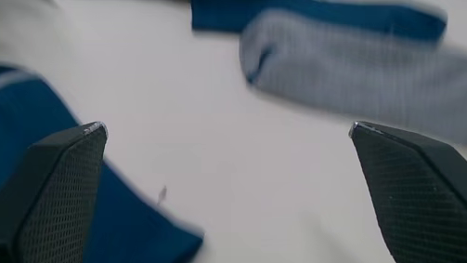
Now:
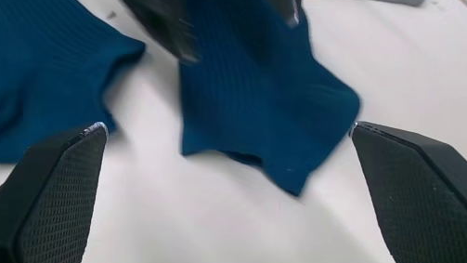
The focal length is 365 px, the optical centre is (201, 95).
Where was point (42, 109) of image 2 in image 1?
out of view
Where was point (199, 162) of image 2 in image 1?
out of view
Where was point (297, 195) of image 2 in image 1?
out of view
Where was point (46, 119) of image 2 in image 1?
out of view
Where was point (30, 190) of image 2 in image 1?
on the gripper
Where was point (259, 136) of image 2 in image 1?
out of view
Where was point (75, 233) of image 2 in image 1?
on the gripper
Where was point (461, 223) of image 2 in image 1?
on the gripper
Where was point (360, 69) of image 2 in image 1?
out of view
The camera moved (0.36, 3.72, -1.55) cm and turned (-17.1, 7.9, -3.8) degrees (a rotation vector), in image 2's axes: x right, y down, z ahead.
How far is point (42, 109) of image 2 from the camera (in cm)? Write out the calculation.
Same point in image 1: out of view, so can't triangulate
Estimated depth ≈ 17.2 cm
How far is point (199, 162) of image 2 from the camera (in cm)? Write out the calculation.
Same point in image 1: out of view, so can't triangulate
Estimated depth ≈ 17.4 cm
